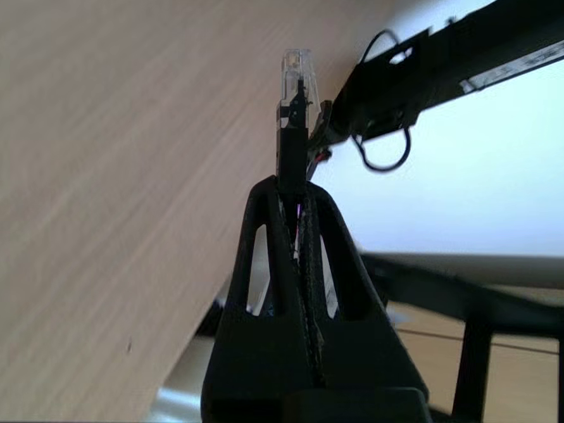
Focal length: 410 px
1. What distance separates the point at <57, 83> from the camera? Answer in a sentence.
In this image, the depth of the point at <57, 83> is roughly 192 millimetres.
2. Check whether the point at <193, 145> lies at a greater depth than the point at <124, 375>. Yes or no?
Yes.
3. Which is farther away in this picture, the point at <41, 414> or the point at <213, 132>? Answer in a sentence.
Given the point at <41, 414> and the point at <213, 132>, the farther one from the lens is the point at <213, 132>.
